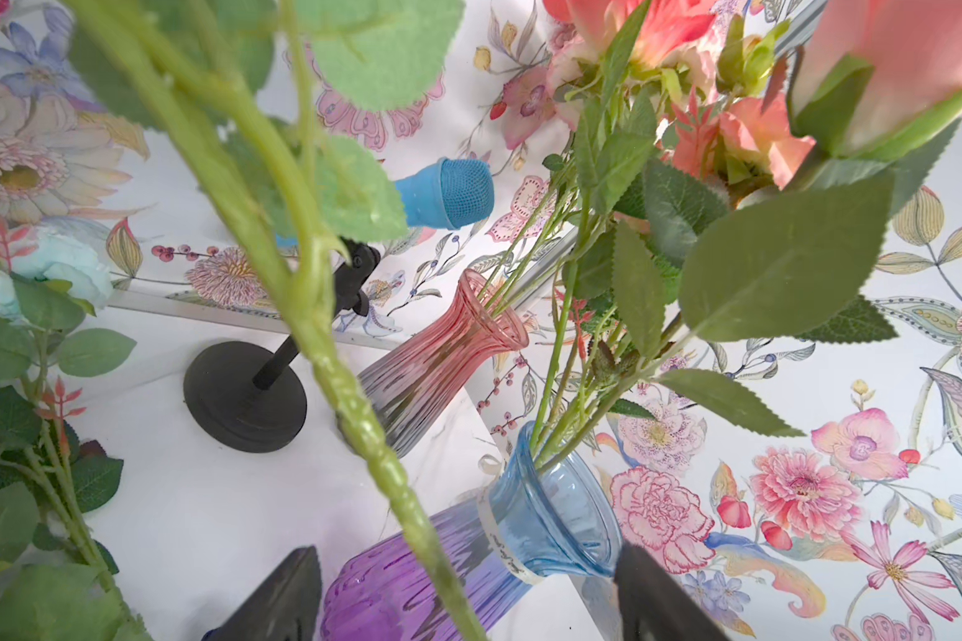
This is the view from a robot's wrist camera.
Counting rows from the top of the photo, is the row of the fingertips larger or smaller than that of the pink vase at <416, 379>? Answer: Larger
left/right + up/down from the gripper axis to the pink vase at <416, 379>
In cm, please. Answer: left: 5.7, down: 14.8
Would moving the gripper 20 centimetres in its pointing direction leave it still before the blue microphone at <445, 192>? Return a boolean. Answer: True
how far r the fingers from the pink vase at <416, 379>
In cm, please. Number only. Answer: 34.6
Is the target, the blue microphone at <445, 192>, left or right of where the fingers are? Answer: left
